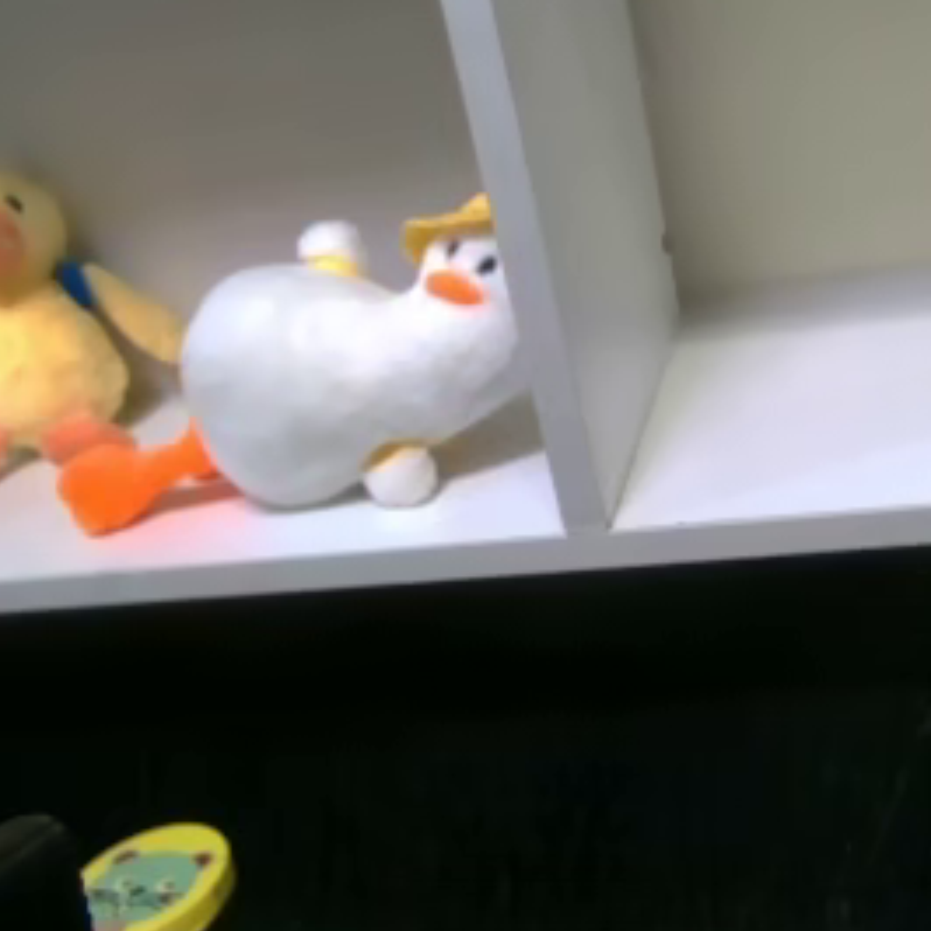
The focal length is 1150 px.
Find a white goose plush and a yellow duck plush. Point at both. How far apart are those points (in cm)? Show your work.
White goose plush: pixel (344, 369), depth ~ 34.0 cm
Yellow duck plush: pixel (33, 369), depth ~ 43.9 cm
Gap across the image ~ 14.5 cm
Depth gap = 43.9 - 34.0 = 9.9 cm
Straight-line distance = sqrt(gap across the image**2 + depth gap**2) = sqrt(14.5**2 + 9.9**2) = 17.6 cm
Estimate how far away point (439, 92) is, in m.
0.44
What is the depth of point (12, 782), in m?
0.42
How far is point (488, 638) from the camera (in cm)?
44.5
